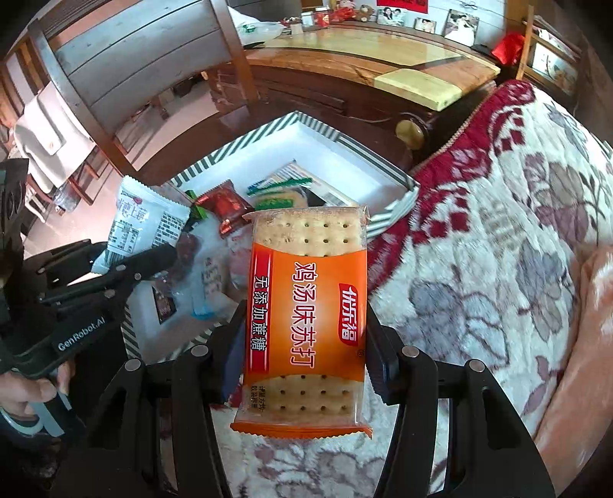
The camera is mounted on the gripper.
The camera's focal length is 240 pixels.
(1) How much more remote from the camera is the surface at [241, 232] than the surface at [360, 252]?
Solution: 13.3 centimeters
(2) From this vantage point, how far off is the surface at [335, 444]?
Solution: 14.8 centimeters
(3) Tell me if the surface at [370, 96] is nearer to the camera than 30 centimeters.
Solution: No
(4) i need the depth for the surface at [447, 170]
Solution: 28.0 centimeters
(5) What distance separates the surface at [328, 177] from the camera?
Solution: 27.6 centimeters
